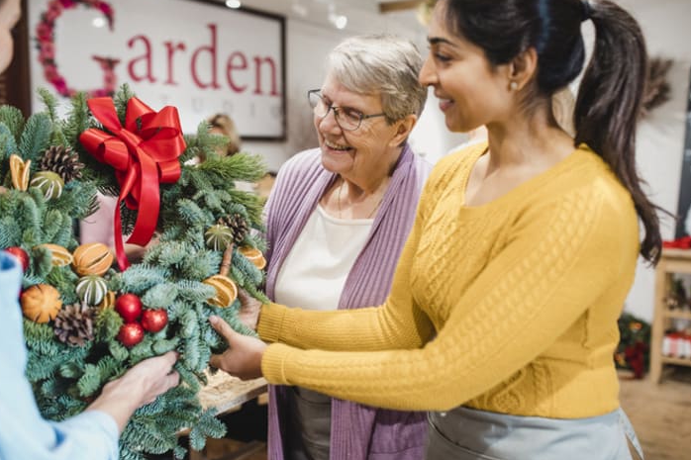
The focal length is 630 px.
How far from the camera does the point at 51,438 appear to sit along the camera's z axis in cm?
77

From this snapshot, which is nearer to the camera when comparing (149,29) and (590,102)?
(590,102)

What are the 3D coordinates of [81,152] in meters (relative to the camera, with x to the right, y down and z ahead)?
(-0.48, -0.14, 1.16)

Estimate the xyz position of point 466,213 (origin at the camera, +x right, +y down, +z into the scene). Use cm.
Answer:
(22, -3, 113)

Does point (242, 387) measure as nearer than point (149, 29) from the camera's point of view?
Yes

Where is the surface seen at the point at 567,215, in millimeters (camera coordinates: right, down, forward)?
(339, -23, 968)

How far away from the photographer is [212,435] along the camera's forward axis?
1.20m

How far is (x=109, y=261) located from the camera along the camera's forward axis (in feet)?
3.49

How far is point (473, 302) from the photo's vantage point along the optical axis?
1.02 m

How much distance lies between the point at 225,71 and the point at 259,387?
4002mm

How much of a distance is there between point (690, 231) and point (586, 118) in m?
4.25

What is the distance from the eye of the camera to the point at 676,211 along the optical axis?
481 centimetres

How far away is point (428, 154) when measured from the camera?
6862mm

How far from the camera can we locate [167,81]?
182 inches

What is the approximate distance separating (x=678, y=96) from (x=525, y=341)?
453 centimetres

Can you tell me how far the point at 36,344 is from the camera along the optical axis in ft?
3.12

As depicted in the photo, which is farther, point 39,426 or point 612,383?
point 612,383

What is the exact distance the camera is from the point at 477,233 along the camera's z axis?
1091 millimetres

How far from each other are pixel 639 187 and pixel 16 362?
0.93m

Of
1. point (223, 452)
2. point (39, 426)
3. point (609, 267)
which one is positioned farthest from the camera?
point (223, 452)

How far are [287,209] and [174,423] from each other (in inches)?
28.2

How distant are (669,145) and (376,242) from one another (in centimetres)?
413

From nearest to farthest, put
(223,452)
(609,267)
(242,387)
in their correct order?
(609,267), (242,387), (223,452)
